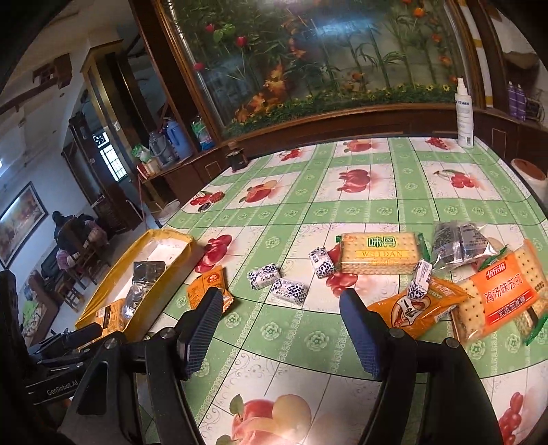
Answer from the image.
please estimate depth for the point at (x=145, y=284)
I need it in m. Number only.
0.274
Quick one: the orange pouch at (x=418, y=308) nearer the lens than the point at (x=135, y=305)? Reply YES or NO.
YES
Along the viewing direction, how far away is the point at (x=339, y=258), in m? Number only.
0.213
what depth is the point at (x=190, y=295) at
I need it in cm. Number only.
26.4
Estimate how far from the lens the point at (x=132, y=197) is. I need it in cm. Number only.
323.1
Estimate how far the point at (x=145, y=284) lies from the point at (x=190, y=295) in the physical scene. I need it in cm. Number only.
8.7
